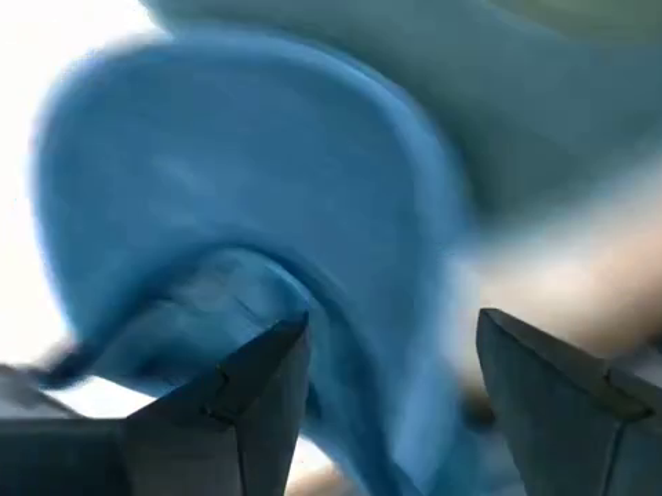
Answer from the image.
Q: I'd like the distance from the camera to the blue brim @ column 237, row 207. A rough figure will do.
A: I'd estimate 16 centimeters.
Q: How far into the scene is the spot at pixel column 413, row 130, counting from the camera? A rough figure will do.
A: It's about 13 centimeters away.
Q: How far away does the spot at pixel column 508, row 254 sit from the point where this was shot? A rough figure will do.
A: Maybe 18 centimeters.
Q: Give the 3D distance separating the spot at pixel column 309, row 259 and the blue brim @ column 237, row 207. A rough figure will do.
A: I'd say 3 centimeters.
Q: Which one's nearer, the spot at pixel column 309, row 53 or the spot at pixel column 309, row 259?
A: The spot at pixel column 309, row 53, I think.
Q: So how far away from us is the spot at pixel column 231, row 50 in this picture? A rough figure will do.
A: About 14 centimeters.
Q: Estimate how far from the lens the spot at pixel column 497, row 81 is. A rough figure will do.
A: It's 13 centimeters away.
